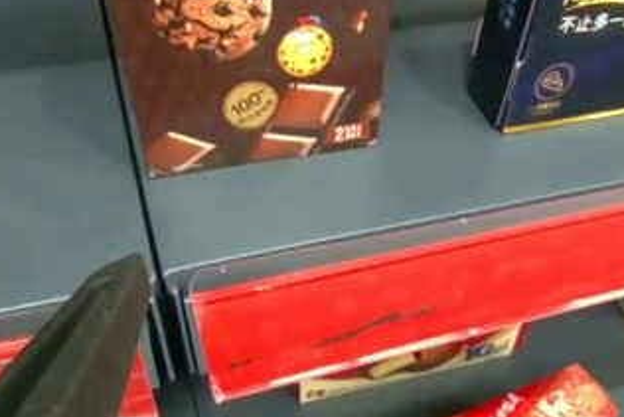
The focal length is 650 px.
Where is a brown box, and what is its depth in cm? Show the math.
Position in the image: (249, 20)
Edge pixels: (121, 60), (384, 60)
Size in the image = 384 - 121 = 263 px
Actual size ≈ 8.0 cm
Depth = focal length · actual size / size in the image = 650 · 8.0 / 263 = 19.8 cm
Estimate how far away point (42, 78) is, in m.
0.249
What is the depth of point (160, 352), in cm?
20.5
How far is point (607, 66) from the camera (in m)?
0.232
